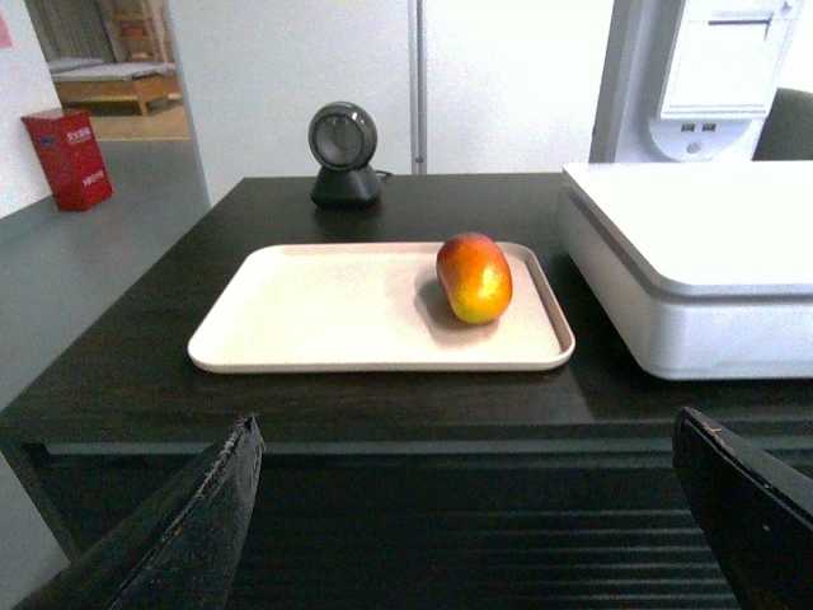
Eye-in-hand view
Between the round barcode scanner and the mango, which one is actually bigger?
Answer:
the round barcode scanner
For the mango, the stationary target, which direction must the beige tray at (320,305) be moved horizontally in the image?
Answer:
right
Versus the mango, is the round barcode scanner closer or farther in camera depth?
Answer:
farther
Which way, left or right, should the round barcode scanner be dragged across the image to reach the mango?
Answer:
right
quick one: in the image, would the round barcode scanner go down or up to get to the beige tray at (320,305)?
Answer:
down
